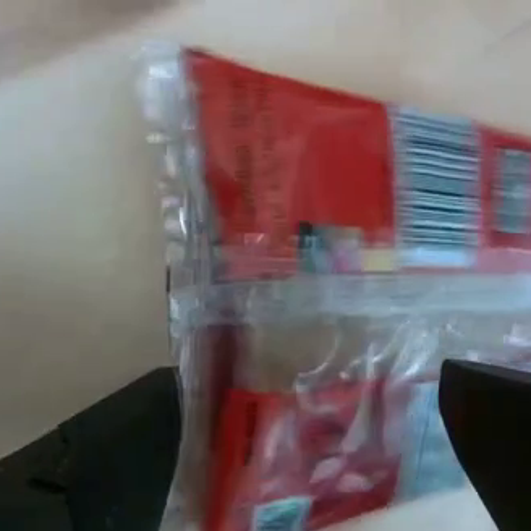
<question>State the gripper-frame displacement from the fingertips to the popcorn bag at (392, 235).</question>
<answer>0.9 inches to the right / 1.0 inches up / 1.2 inches forward.</answer>
